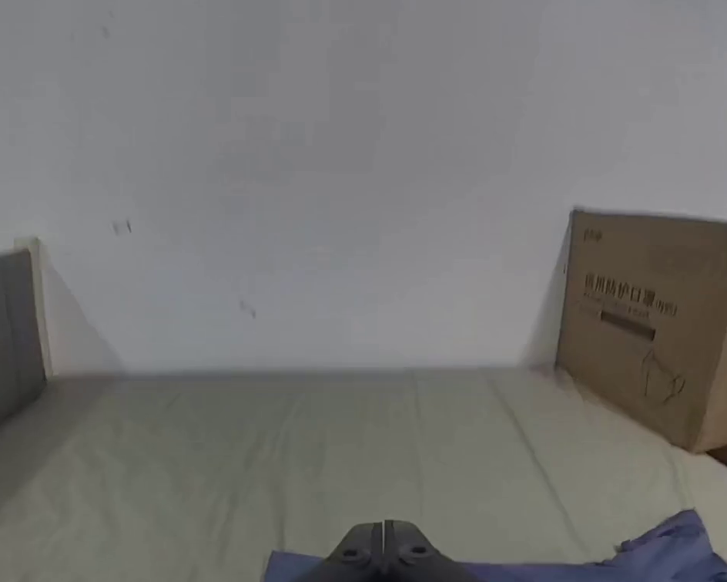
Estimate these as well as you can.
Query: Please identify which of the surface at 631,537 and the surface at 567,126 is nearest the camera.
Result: the surface at 631,537
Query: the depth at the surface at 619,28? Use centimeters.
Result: 114 centimetres
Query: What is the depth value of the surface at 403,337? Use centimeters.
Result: 120 centimetres
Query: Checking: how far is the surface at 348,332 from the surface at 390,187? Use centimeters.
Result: 40 centimetres
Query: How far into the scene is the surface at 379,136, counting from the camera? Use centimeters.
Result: 111 centimetres
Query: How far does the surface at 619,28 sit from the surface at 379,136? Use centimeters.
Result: 94 centimetres
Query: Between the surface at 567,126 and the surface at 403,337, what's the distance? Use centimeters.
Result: 81 centimetres
